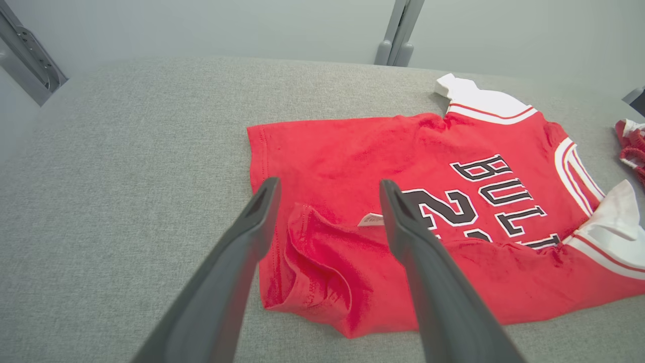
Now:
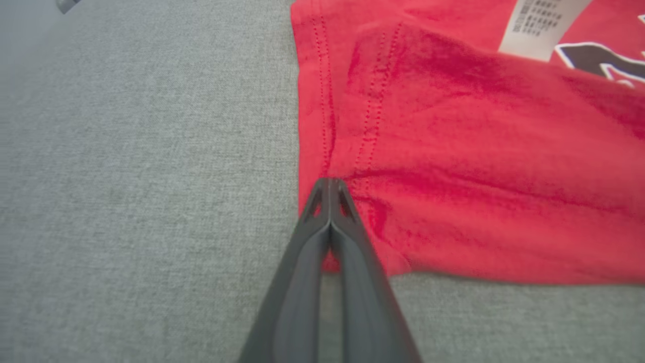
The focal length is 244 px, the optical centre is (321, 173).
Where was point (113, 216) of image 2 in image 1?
[144, 318]
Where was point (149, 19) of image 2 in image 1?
[138, 151]
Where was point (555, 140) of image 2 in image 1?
[380, 260]
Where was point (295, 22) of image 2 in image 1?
[251, 177]
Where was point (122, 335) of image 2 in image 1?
out of view
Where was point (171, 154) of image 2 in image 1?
[176, 273]
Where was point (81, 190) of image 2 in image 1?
[115, 302]
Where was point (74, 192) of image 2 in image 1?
[110, 303]
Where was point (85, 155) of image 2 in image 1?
[112, 275]
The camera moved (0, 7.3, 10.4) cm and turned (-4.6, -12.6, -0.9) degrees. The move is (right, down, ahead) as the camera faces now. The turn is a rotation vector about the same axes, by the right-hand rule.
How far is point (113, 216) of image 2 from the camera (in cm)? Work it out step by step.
Same point in image 1: (144, 318)
Lens distortion: too large to triangulate
Depth ≈ 10.6 cm
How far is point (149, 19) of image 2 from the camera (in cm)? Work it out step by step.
Same point in image 1: (138, 151)
Lens distortion: too large to triangulate
Depth ≈ 18.5 cm
